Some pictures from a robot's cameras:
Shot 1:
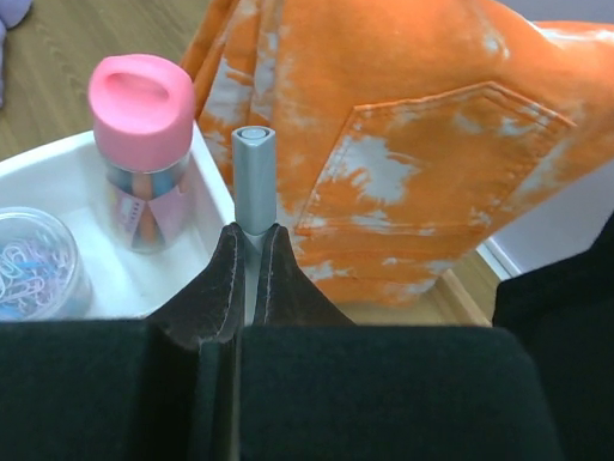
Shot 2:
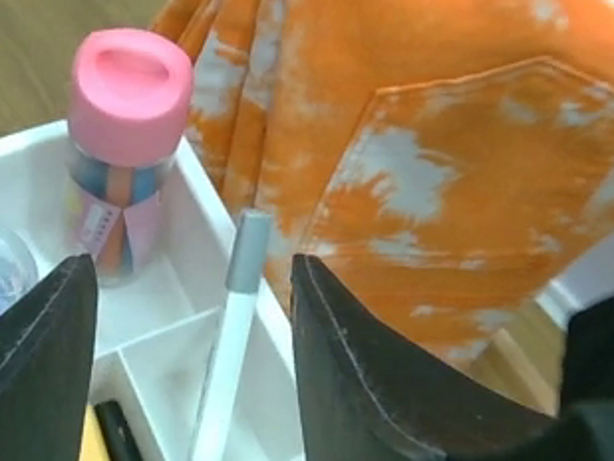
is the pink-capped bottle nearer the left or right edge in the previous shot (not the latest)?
left
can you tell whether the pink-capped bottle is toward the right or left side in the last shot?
left
